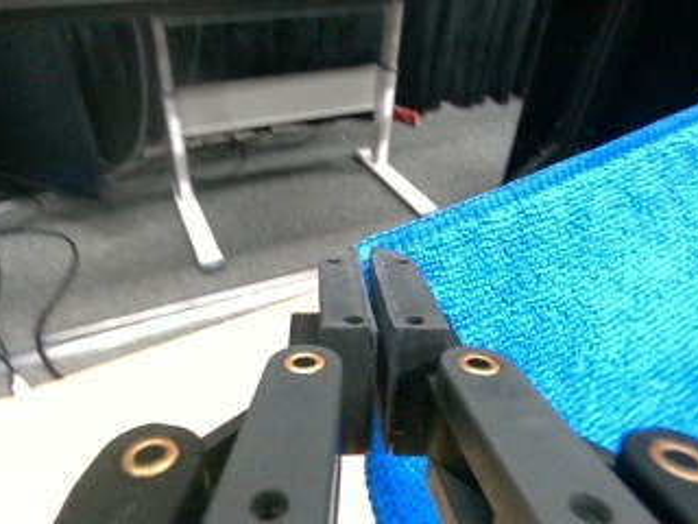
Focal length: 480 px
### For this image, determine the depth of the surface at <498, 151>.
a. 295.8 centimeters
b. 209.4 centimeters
b

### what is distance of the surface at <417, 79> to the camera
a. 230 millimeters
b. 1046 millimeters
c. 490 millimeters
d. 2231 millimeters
d

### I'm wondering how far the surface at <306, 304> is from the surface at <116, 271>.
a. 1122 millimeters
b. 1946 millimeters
a

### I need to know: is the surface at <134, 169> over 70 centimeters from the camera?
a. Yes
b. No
a

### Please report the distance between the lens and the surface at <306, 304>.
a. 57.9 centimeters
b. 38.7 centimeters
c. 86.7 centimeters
b

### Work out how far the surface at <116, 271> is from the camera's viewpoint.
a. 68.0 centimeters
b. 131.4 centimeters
b

